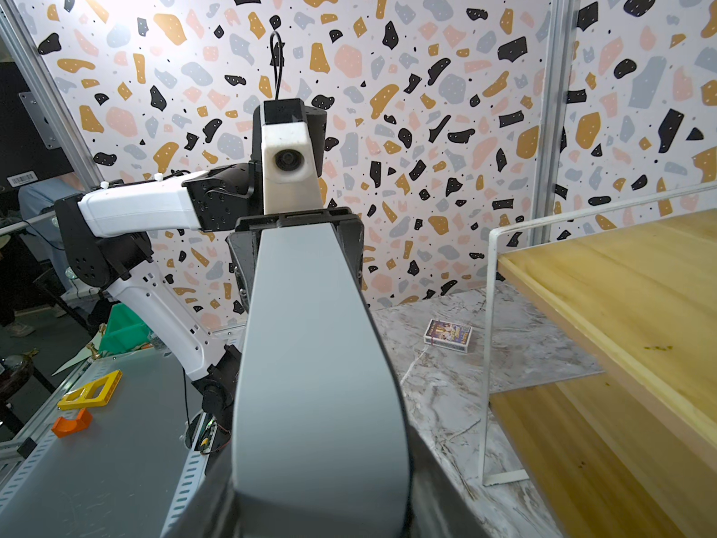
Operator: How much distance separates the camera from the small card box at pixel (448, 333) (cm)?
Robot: 68.6 cm.
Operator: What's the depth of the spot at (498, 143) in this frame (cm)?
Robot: 74.6 cm.
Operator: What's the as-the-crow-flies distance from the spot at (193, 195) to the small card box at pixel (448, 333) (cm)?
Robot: 56.1 cm.
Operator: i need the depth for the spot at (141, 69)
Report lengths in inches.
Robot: 22.9 in.
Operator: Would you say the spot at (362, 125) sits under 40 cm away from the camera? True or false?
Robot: False.
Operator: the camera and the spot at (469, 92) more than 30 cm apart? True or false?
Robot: True.
